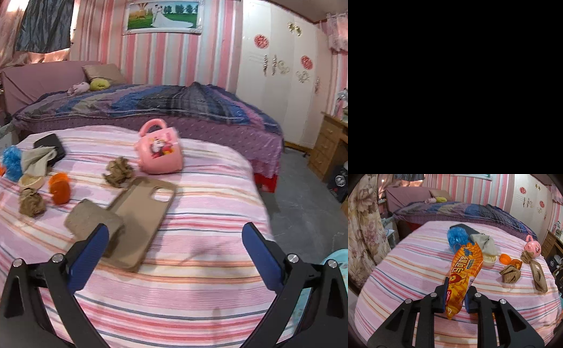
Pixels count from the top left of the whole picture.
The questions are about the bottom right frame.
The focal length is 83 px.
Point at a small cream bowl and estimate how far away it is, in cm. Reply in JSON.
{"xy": [489, 259], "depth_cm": 21.4}
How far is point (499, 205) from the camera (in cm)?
194.2
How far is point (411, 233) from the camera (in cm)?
31.3
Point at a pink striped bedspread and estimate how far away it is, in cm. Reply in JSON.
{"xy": [402, 270], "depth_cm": 17.1}
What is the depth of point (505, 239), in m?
0.32
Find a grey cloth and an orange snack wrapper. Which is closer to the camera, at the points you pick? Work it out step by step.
Grey cloth: pixel (486, 243), depth ≈ 23.0 cm
Orange snack wrapper: pixel (466, 266), depth ≈ 10.1 cm
Comparison: 10.1 < 23.0
Closer to the camera: orange snack wrapper
